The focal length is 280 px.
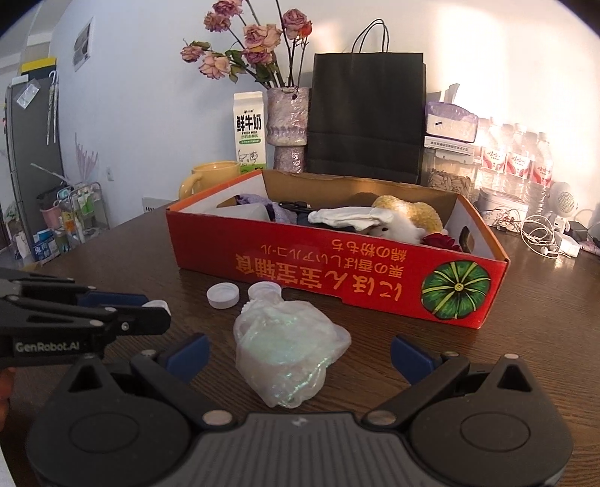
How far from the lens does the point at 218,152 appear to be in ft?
2.874

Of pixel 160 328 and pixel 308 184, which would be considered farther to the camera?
pixel 308 184

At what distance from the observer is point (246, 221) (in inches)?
9.22

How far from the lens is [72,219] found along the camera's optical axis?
1.346m

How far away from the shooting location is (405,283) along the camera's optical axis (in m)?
0.215

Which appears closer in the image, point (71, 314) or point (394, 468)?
point (394, 468)

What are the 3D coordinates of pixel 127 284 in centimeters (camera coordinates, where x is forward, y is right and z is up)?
(27.8, -20.0, -1.6)

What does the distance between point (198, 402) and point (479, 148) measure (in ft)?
2.154

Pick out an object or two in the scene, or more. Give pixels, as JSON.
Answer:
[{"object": "crumpled clear plastic bag", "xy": [285, 356]}]

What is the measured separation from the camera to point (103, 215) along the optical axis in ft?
4.939

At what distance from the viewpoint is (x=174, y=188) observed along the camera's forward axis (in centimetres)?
107.0

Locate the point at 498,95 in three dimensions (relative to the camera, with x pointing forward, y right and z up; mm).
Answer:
(416, 448, 395)

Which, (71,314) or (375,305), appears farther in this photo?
(375,305)

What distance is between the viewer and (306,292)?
0.262 meters

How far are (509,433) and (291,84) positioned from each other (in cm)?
69.1

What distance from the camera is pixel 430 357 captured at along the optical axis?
3.66 inches

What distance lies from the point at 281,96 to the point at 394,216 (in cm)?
45.1

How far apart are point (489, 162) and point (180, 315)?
2.062ft
